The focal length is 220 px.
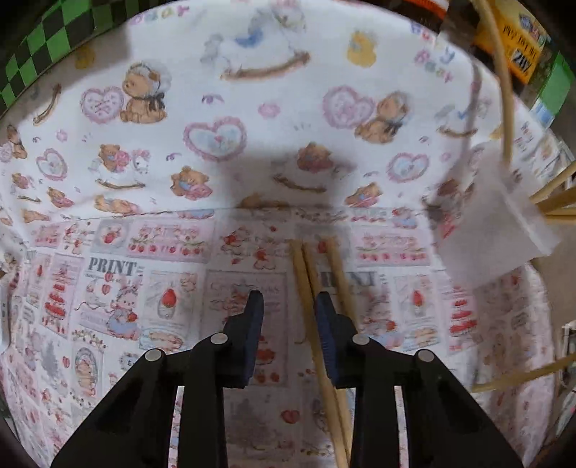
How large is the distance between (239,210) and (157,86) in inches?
4.26

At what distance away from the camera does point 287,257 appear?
150 mm

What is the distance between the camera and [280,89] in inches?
3.42

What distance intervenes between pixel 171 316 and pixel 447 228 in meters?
0.22

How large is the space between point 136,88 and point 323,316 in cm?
14.4

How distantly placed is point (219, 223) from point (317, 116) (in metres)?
0.10

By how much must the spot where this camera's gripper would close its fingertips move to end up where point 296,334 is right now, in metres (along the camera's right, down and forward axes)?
(0.006, 0.022, -0.006)

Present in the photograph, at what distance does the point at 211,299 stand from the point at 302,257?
0.219ft

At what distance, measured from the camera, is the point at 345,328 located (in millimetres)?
85

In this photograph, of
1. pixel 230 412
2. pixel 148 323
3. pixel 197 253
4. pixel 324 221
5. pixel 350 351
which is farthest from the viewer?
pixel 324 221

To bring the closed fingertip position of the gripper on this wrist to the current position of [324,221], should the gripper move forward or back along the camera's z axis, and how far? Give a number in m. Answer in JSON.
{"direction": "forward", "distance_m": 0.037}

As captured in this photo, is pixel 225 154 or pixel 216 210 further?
pixel 216 210

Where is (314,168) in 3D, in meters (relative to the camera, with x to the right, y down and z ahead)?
(0.018, -0.046, 0.137)

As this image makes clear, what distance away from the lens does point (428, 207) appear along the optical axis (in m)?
0.18

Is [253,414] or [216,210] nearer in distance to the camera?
[253,414]

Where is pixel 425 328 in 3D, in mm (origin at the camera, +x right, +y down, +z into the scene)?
(101, 64, 129)

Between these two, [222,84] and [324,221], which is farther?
[324,221]

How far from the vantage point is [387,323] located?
0.13 meters

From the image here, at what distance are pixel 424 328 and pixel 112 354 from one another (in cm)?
22.1

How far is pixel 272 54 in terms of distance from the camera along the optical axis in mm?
70

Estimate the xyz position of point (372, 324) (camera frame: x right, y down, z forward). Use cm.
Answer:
(5.6, 5.5, 13.0)

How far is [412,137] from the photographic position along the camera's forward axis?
11.3 centimetres

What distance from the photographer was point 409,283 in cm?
14.7

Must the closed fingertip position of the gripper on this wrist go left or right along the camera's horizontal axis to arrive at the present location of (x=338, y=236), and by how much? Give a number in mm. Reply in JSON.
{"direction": "right", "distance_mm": 39}

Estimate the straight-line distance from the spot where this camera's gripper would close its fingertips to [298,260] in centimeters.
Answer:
2.8

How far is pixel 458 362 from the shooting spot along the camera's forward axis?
114 millimetres

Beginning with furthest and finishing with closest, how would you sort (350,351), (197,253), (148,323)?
(197,253) > (148,323) > (350,351)
